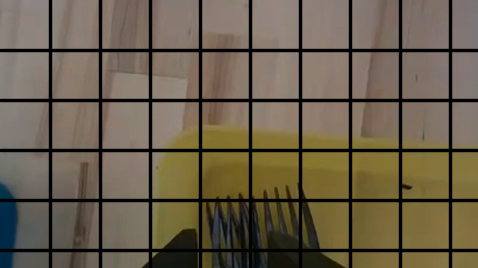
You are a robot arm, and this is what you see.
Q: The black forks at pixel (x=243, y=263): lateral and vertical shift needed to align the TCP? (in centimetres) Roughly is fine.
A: Right by 1 cm, then down by 5 cm
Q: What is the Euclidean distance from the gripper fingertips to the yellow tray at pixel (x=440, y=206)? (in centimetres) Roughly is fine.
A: 14 cm
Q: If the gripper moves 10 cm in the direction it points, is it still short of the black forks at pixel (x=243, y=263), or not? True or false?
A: False
